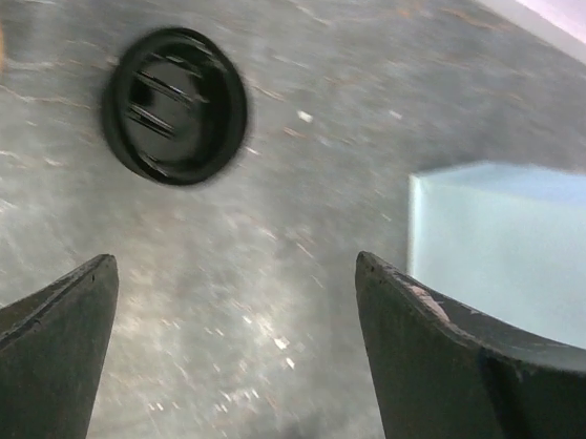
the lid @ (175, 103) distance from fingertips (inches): 7
